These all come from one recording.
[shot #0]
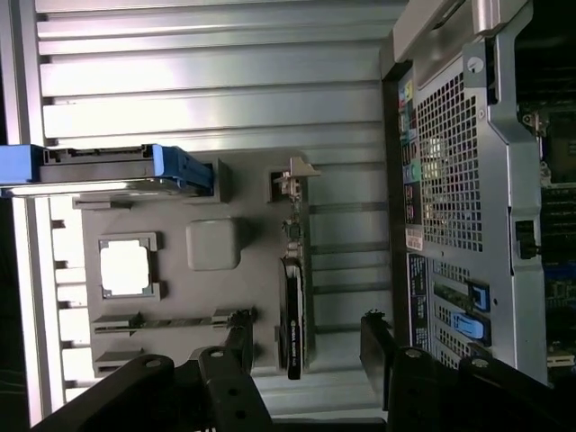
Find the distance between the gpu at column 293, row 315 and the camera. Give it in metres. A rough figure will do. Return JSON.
{"estimate_m": 0.27}
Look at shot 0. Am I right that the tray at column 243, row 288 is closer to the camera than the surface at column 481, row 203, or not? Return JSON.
{"estimate": false}
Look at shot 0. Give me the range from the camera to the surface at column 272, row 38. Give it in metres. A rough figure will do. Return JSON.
{"estimate_m": 0.34}
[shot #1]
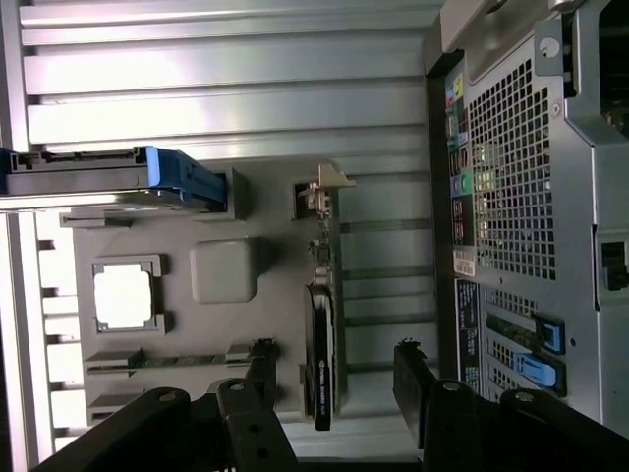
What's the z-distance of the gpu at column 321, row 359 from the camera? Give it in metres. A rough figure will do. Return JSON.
{"estimate_m": 0.24}
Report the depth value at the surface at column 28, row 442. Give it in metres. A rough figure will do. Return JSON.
{"estimate_m": 0.33}
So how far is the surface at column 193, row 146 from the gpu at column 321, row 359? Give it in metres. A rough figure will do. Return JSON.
{"estimate_m": 0.20}
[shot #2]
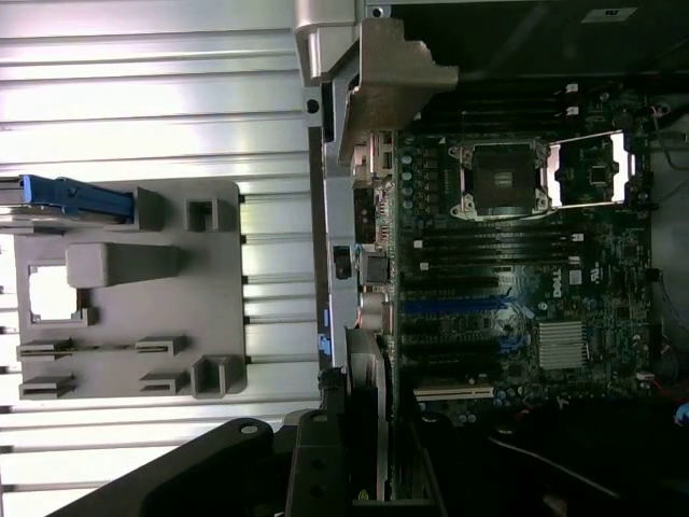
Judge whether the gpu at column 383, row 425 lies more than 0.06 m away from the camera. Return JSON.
{"estimate": true}
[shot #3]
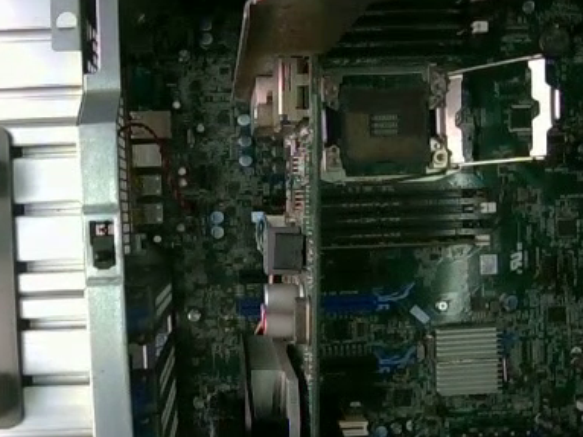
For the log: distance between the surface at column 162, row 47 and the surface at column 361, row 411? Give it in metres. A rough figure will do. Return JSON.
{"estimate_m": 0.27}
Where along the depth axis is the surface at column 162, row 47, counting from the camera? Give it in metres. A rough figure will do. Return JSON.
{"estimate_m": 0.39}
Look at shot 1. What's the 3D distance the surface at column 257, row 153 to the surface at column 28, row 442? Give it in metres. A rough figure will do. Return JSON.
{"estimate_m": 0.32}
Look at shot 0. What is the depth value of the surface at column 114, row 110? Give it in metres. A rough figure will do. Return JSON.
{"estimate_m": 0.34}
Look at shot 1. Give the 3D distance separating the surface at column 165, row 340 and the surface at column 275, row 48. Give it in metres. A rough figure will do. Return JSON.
{"estimate_m": 0.26}
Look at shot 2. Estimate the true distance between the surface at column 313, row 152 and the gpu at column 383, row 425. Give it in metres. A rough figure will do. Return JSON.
{"estimate_m": 0.31}
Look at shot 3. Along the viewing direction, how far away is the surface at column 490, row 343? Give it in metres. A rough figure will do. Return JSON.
{"estimate_m": 0.41}
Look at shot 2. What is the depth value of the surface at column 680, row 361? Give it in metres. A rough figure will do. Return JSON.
{"estimate_m": 0.40}
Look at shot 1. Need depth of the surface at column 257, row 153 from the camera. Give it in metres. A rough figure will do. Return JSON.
{"estimate_m": 0.32}
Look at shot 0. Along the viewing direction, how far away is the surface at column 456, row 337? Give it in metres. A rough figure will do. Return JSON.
{"estimate_m": 0.28}
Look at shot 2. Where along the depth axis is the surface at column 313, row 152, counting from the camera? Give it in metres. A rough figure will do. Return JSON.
{"estimate_m": 0.39}
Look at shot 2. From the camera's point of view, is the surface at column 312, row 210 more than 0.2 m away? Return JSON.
{"estimate": true}
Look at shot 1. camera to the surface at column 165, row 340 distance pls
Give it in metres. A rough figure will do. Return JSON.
{"estimate_m": 0.32}
